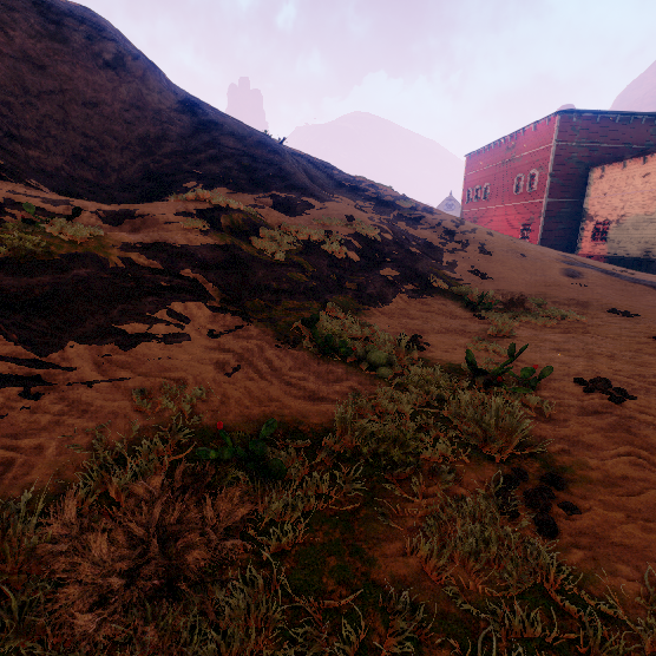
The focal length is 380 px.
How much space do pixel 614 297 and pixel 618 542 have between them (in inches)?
467

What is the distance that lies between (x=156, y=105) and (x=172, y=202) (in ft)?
27.4

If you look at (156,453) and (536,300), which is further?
(536,300)

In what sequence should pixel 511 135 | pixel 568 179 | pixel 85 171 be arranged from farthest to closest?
1. pixel 511 135
2. pixel 568 179
3. pixel 85 171

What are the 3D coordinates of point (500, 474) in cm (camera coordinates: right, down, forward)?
(142, 121, 316)

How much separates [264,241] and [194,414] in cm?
581

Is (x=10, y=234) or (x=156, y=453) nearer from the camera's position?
(x=156, y=453)

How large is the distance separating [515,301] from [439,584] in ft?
28.2

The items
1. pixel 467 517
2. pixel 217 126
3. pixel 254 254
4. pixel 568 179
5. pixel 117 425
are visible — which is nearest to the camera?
pixel 467 517

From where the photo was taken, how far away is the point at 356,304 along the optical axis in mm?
8418

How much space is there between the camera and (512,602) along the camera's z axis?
2.05 metres

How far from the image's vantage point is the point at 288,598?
203 centimetres

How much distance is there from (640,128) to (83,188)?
36974mm

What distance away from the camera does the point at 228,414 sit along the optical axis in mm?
3684

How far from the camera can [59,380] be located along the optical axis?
3.46 meters

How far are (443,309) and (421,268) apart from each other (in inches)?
108

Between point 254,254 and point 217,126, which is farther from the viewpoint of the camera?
point 217,126

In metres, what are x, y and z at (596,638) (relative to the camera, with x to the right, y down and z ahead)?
(1.25, 1.45, 1.80)

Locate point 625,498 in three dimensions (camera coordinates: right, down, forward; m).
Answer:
(2.24, 1.28, 2.91)

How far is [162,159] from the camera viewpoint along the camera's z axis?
1307cm

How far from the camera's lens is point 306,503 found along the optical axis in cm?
265

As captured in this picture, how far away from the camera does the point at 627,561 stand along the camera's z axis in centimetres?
238

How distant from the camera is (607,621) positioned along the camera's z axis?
199 centimetres
